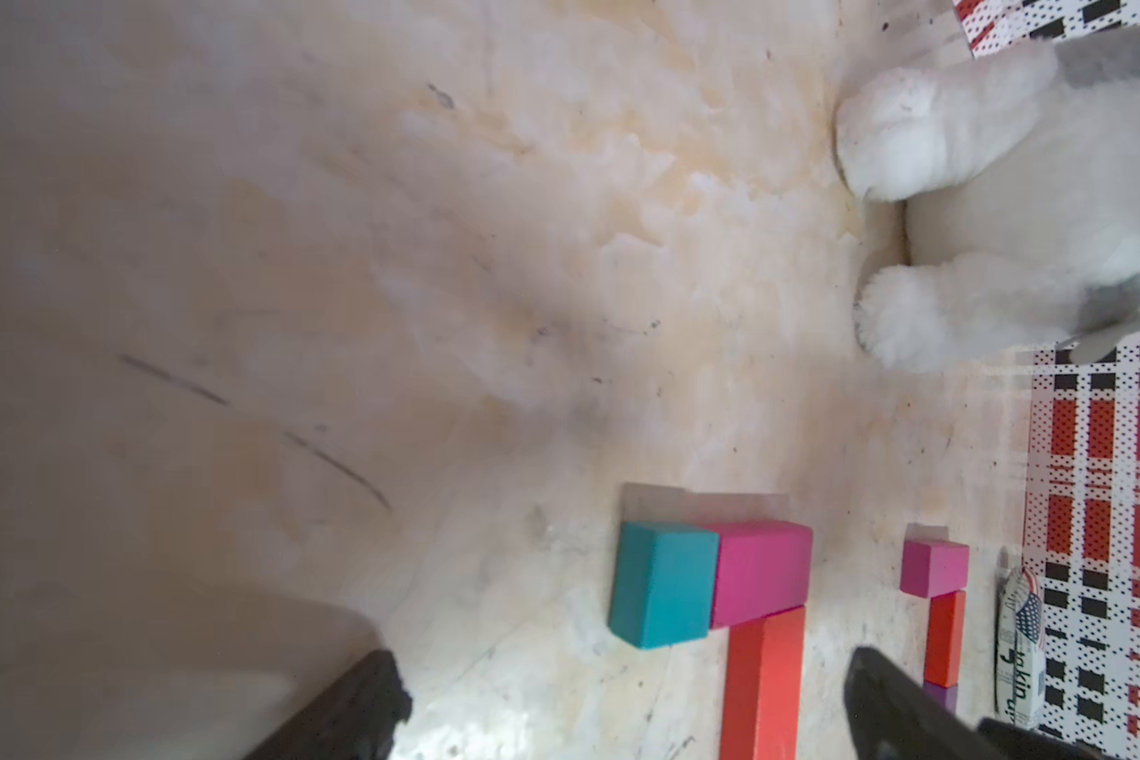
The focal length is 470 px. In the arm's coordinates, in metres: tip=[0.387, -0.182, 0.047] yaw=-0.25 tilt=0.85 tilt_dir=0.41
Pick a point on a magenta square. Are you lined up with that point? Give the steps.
Magenta square: at (934, 568)
Where the gripper would land if it went straight down: (533, 622)
Error right in the image ≈ 0.268 m
Error up in the image ≈ -0.039 m (as if seen from straight overhead; perspective puts the point's pixel above the landing spot)
Image right, in the arm's axes = (cos(yaw), sin(yaw)) = (cos(-0.25), sin(-0.25)) = (0.969, -0.247)
Image up, in the arm's axes = (-sin(yaw), cos(yaw)) = (0.247, 0.969)
Move = error right × image right + error up × image up = 0.268 × (0.969, -0.247) + (-0.039) × (0.247, 0.969) = (0.250, -0.104) m
Goal = tip + move = (0.387, -0.182) + (0.250, -0.104) = (0.637, -0.286) m
Length of the move = √(0.250² + (-0.104)²) = 0.271 m
Lined up (within 0.02 m)? 0.271 ≥ 0.02, so no
